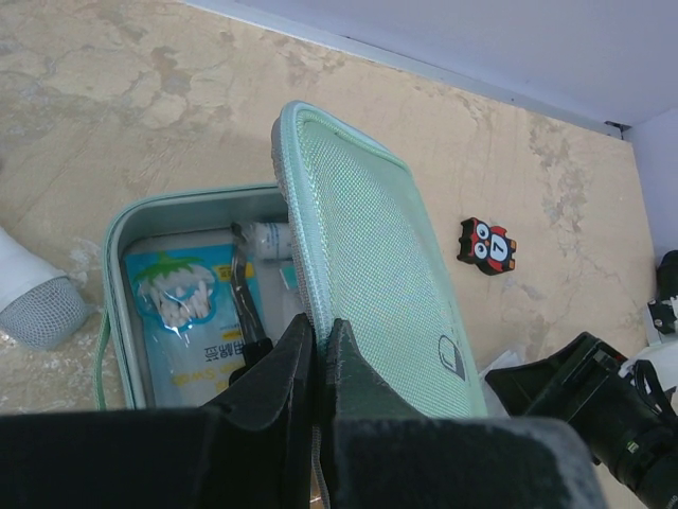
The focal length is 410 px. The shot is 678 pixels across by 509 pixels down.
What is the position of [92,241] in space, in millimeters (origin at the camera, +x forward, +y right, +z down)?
(306, -189, -12)

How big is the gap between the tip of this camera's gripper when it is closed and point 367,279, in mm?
31

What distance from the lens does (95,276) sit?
11.92 inches

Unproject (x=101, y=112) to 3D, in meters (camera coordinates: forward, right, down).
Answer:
(0.328, -0.196, -0.116)

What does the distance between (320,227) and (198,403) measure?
208 millimetres

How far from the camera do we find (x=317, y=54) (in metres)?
0.435

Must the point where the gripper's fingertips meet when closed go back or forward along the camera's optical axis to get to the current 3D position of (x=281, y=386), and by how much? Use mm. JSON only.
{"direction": "back", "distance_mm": 64}

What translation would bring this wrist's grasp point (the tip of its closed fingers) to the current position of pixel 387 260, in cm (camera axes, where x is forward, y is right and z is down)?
(3.9, 2.7, -2.3)

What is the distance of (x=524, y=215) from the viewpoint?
0.523m

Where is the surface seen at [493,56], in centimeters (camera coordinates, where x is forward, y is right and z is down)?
(53.1, 19.1, -26.1)

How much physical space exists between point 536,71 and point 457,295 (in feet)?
1.145

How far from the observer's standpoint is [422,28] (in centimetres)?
47.9

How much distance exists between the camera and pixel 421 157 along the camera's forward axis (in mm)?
467

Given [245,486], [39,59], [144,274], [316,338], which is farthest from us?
[39,59]

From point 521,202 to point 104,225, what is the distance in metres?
0.463

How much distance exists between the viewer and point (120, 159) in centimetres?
32.7

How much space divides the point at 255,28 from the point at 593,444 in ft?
1.562

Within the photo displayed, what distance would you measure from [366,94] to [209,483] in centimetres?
46.4

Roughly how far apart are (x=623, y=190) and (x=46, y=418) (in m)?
0.765

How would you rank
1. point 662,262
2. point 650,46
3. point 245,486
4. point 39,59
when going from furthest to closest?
point 662,262
point 650,46
point 39,59
point 245,486

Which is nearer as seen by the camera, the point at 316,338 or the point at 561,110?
the point at 316,338

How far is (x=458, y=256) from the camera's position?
45.7 cm

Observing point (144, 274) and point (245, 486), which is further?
point (144, 274)

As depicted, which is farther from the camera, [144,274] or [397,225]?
[144,274]

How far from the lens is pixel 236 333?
1.030ft

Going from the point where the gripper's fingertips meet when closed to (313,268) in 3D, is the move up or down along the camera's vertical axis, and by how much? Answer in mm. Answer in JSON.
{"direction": "up", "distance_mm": 21}

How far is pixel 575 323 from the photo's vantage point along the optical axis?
52.1 centimetres
